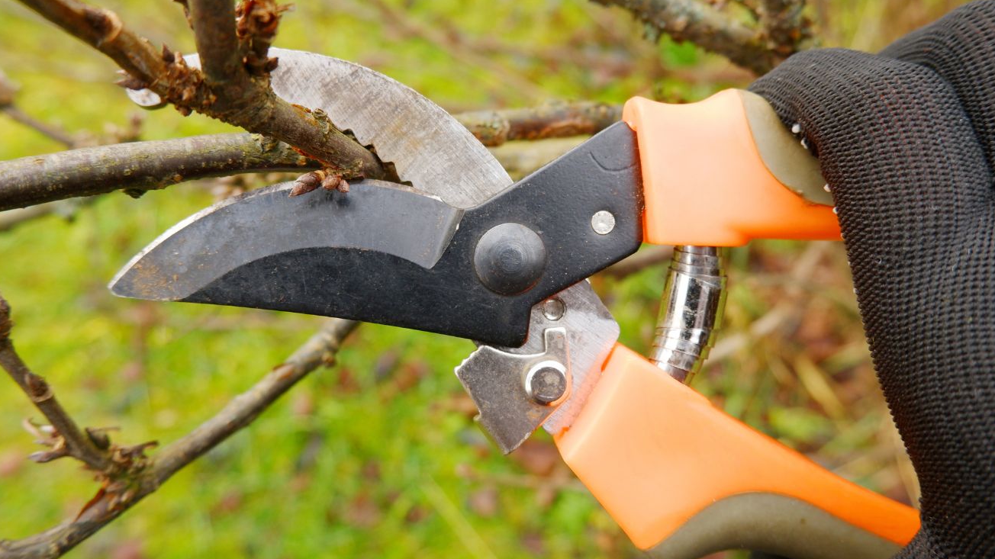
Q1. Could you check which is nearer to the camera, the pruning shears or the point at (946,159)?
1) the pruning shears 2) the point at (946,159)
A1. 2) the point at (946,159)

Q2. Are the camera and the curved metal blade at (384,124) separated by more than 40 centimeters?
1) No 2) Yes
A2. 1) No

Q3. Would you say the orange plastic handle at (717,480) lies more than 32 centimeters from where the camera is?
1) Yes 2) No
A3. 2) No

